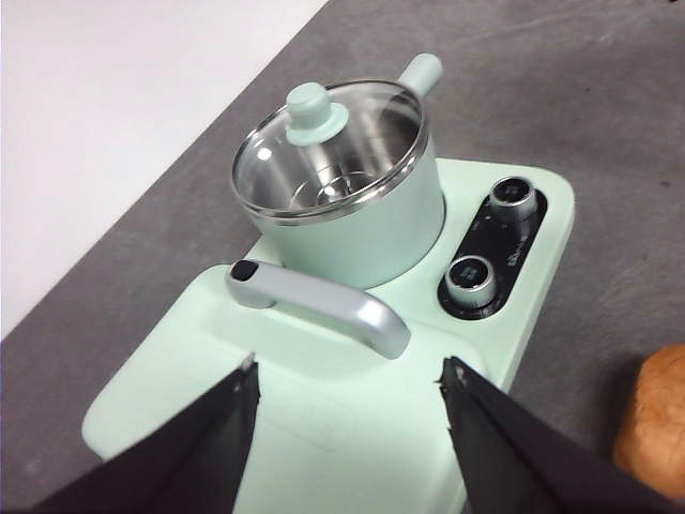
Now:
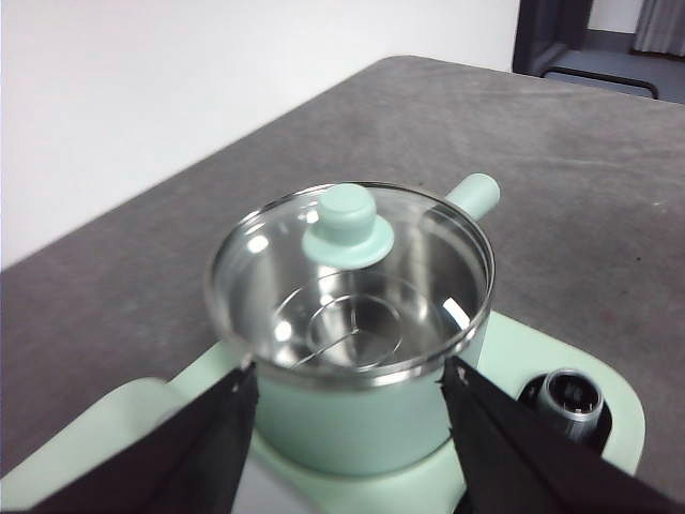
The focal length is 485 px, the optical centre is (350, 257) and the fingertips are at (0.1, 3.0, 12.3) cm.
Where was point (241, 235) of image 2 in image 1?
[249, 149]
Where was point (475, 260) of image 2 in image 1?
[415, 114]
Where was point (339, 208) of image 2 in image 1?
[300, 100]
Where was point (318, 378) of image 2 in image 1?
[318, 214]
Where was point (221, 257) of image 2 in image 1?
[237, 165]
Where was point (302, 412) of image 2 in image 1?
[316, 242]
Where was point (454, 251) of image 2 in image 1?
[401, 115]
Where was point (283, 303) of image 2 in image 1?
[296, 192]
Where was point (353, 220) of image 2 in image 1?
[312, 106]
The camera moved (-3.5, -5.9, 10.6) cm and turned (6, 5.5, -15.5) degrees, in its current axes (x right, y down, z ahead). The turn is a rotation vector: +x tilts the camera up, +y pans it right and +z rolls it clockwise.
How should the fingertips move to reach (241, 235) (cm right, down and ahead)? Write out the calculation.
In image 1: (249, 149)
Lens distortion: small
Without the rotation = (249, 149) rotated by (-6, -5.5, 15.5) degrees = (229, 170)
Parallax in y = 170 − 235 = -65 px
Pixels from centre = 170 − 257 = -87 px
Depth = (focal length × move down − pixels from centre × move ahead) / parallax = (485 × (-5.9) − (-87) × 10.6) / (-65) = (-2861.5 − (-922.2)) / (-65) = -1939.3 / (-65) = 29.8 cm
Right of the camera = (x − centre x) × depth / focal length = (241 − 350) × 29.8 / 485 = -6.7 cm
Down from the camera = (y − centre y) × depth / focal length = (235 − 257) × 29.8 / 485 = -1.4 cm
Offset = (right, down, depth) − fingertips = (-6.7, -1.4, 29.8) − (0.1, 3.0, 12.3) = (-6.8, -4.4, 17.5) cm
Is that point where the fingertips would close? no
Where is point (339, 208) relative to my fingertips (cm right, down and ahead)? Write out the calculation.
In image 1: (300, 100)
Lens distortion: small
Without the rotation = (300, 100) rotated by (-6, -5.5, 15.5) degrees = (292, 139)
Parallax in y = 139 − 208 = -69 px
Pixels from centre = 139 − 257 = -118 px
Depth = (focal length × move down − pixels from centre × move ahead) / parallax = (485 × (-5.9) − (-118) × 10.6) / (-69) = (-2861.5 − (-1250.8)) / (-69) = -1610.7 / (-69) = 23.3 cm
Right of the camera = (x − centre x) × depth / focal length = (339 − 350) × 23.3 / 485 = -0.5 cm
Down from the camera = (y − centre y) × depth / focal length = (208 − 257) × 23.3 / 485 = -2.4 cm
Offset = (right, down, depth) − fingertips = (-0.5, -2.4, 23.3) − (0.1, 3.0, 12.3) = (-0.6, -5.4, 11.0) cm
Is that point where the fingertips would close? no
